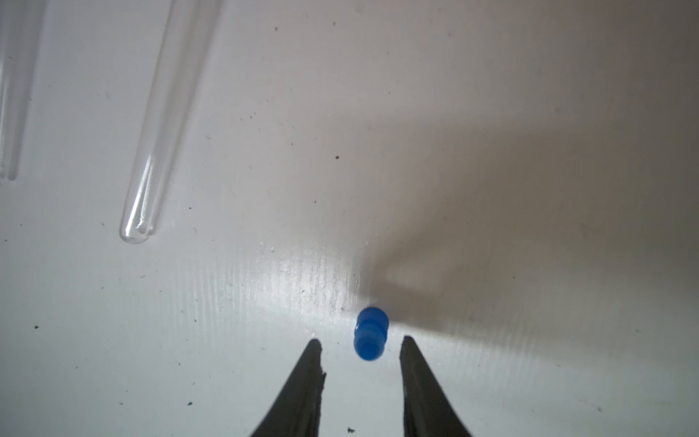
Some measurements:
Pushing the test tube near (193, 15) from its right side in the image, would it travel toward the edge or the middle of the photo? the edge
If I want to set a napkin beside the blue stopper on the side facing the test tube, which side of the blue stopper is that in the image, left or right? left
